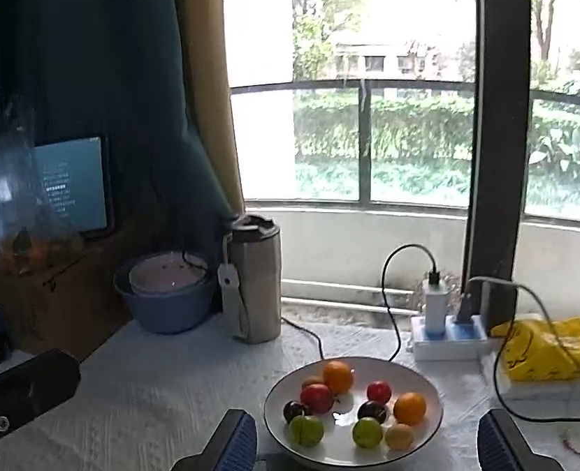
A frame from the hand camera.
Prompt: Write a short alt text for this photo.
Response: A plate of colorful round fruits sits on a covered table in front of a window.

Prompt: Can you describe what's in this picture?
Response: A table by a window holds a dish of round fruits, a metal tumbler, a blue basin, a power strip with plugged-in chargers and a yellow package, with a dark curtain on the left and greenery outside.

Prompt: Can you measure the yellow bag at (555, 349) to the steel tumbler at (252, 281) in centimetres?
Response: A straight line from the yellow bag at (555, 349) to the steel tumbler at (252, 281) would be 37.2 centimeters long.

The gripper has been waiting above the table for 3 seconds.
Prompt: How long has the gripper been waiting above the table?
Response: It has been waiting for 3 seconds.

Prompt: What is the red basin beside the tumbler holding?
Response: The basin beside the tumbler is blue, not red, and it has a pale pinkish container in it.

